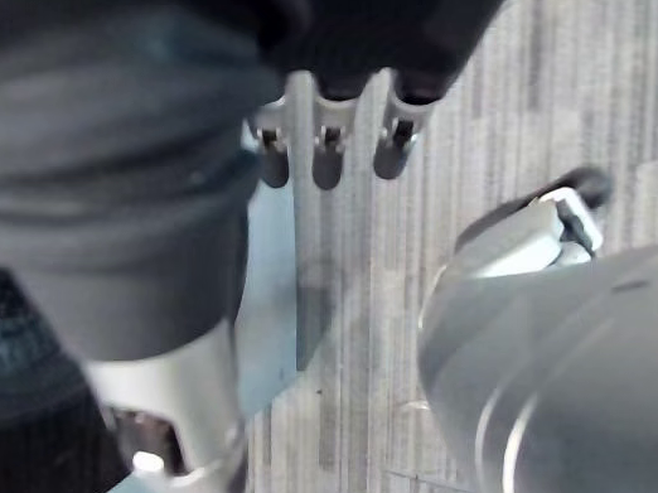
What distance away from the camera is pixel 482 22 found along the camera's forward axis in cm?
7.1

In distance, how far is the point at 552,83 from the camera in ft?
1.621

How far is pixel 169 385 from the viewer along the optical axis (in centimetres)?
6.1

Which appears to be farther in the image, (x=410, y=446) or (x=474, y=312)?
(x=410, y=446)

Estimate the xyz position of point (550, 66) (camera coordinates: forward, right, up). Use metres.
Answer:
(0.493, 0.288, 0.235)

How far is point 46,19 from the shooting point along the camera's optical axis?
3.3cm

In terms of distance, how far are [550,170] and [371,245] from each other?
265 mm

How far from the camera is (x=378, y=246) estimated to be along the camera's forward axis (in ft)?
1.964

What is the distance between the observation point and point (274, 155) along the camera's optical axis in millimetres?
146

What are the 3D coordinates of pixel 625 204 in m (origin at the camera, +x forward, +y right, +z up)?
(0.482, 0.375, 0.053)

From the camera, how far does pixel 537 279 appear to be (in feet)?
0.507

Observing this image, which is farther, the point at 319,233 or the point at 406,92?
the point at 319,233

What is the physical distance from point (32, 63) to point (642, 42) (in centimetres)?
63.4

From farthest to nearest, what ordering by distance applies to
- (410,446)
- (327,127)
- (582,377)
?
(410,446)
(327,127)
(582,377)

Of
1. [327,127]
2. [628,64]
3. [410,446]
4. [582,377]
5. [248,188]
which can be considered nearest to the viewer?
[248,188]

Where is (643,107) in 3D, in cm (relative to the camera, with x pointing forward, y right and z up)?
(46.5, 38.7, 17.1)

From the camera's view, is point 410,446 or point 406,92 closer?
point 406,92

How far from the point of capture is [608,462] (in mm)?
93

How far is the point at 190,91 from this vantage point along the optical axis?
0.144ft

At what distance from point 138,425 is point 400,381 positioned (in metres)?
0.597

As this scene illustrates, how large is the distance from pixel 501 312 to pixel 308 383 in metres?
0.571

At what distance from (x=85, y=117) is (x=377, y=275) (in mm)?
579

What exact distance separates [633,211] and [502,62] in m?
0.255
